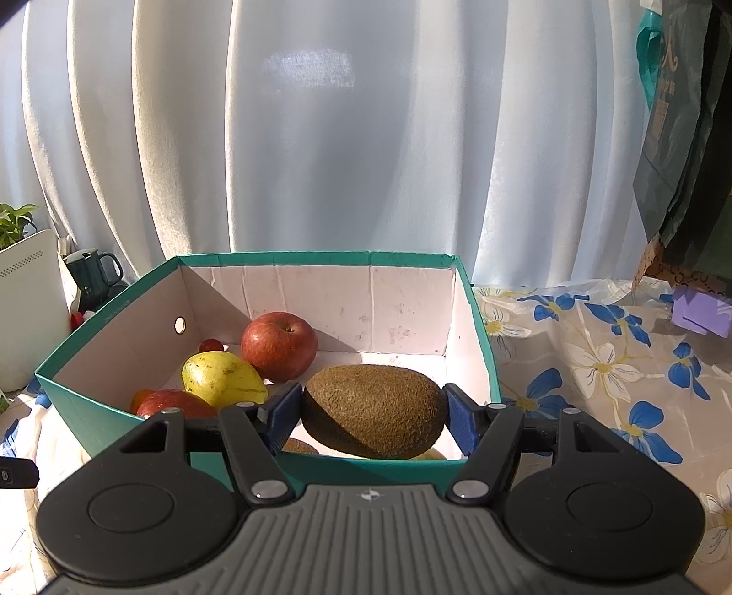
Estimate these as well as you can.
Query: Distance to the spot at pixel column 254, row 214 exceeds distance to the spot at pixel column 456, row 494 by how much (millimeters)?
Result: It's 360 mm deeper.
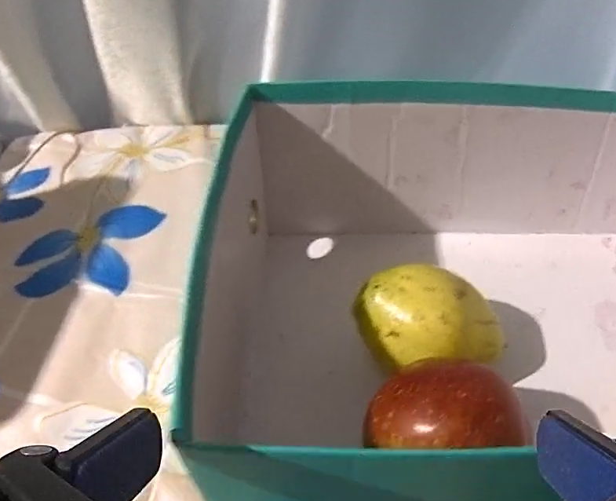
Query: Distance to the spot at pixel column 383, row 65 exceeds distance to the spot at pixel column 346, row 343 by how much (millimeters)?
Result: It's 129 mm deeper.
